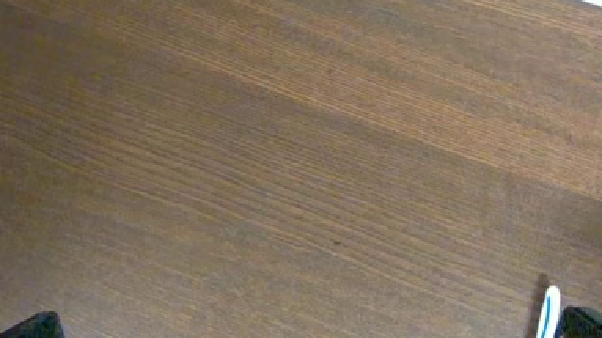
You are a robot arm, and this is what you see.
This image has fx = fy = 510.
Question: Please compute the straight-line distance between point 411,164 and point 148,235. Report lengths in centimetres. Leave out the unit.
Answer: 19.9

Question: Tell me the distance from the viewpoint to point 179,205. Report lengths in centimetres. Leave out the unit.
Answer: 37.9

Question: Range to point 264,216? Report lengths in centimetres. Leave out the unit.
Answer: 37.6

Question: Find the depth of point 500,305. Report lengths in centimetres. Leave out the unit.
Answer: 36.2

